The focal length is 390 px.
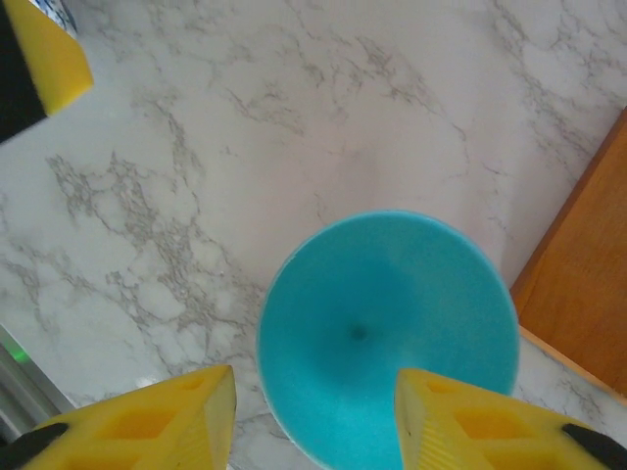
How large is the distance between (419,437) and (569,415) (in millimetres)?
260

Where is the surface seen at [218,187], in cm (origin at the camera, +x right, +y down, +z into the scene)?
(-7.6, -4.1, 31.1)

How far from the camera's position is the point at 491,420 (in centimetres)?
7.2

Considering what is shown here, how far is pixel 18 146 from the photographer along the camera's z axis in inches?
12.86

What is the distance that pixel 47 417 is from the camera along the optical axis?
0.921 ft

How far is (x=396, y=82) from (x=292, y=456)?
303 mm

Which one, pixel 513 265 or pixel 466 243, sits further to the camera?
pixel 513 265

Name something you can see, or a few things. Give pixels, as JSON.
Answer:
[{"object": "parked blue glass", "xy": [387, 324]}]

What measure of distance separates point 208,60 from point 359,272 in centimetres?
28.8

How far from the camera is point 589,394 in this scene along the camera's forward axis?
0.267m

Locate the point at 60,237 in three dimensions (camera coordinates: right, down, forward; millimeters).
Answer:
(-203, -1, 306)

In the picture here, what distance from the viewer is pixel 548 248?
0.891 feet

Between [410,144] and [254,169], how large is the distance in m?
0.130

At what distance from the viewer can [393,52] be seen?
0.335 m

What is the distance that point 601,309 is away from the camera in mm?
260

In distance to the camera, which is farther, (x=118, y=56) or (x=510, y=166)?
(x=118, y=56)

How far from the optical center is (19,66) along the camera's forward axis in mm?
107

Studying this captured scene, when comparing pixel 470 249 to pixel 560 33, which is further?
pixel 560 33
